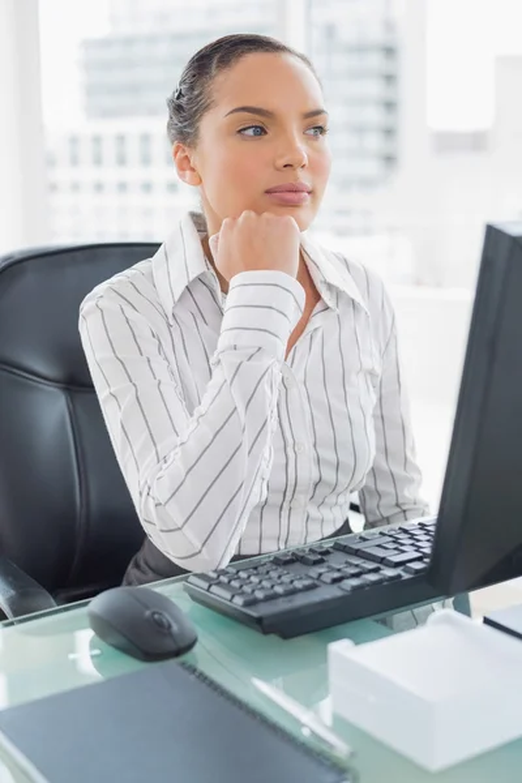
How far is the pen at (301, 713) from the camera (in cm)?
114.8
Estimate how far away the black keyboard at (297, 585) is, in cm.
126.9
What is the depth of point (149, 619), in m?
1.222
